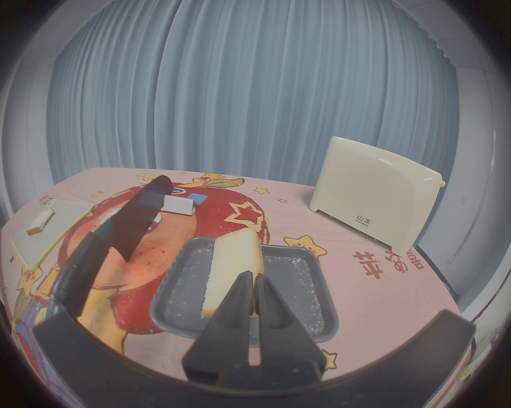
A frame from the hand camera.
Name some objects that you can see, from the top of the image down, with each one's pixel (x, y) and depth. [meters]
1. white rectangular block: [171, 203]; 0.210 m
2. gray baking tray: [176, 308]; 0.089 m

